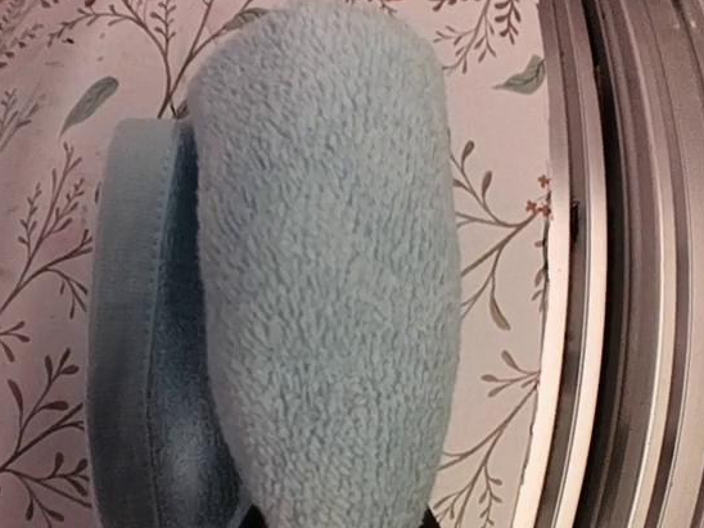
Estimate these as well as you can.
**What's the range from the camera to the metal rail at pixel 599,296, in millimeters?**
145 millimeters

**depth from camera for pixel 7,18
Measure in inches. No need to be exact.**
5 inches

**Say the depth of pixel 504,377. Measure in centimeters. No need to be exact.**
12 centimeters

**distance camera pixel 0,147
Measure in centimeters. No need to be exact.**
12 centimeters

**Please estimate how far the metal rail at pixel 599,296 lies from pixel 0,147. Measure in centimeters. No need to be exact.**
22 centimeters

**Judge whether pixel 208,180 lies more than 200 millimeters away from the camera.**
nope

